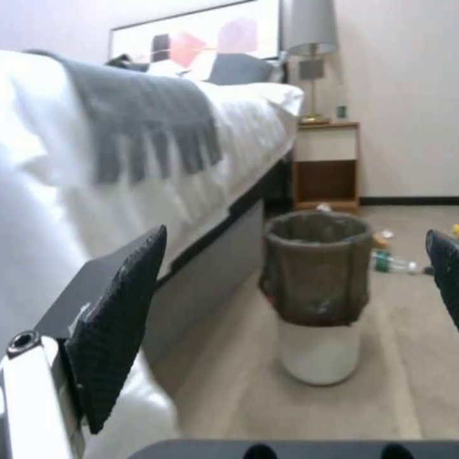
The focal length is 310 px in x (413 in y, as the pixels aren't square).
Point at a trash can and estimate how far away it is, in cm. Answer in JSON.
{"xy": [313, 281], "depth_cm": 59.6}
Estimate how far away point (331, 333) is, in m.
0.616
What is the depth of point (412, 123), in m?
1.854
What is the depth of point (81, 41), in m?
2.199
